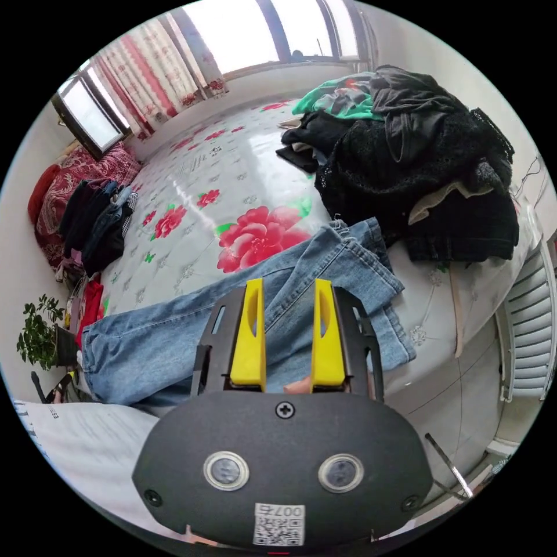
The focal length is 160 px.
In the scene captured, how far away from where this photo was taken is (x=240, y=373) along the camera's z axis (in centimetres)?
6.1

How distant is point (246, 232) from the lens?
1.134 ft

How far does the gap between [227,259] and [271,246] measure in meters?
0.097

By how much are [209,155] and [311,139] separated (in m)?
0.528

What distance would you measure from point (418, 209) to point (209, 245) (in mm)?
433

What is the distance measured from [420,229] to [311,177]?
0.294 meters

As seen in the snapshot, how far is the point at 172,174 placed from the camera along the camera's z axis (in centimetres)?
62.2

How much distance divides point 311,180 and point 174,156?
1.067m

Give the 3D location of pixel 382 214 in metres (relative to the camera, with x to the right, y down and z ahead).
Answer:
(0.183, -0.124, 0.246)

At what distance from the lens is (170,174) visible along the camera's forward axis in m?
0.632

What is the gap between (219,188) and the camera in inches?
17.45

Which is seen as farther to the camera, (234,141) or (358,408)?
(234,141)

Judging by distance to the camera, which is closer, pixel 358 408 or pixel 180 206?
pixel 358 408

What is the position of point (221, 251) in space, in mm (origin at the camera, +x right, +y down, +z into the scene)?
(-129, -72, 343)

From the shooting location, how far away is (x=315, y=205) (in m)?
0.333

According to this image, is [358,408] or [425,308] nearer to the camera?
[358,408]

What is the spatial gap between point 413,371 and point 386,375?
0.171 ft

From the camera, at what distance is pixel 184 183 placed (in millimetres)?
528

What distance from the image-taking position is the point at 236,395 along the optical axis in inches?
1.89

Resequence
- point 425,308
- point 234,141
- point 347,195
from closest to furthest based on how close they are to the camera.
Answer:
1. point 425,308
2. point 347,195
3. point 234,141

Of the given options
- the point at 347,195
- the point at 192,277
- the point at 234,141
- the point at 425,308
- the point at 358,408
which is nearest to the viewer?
the point at 358,408

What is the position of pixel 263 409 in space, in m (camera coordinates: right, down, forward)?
(-0.006, 0.041, 0.044)

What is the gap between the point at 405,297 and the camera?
228 mm
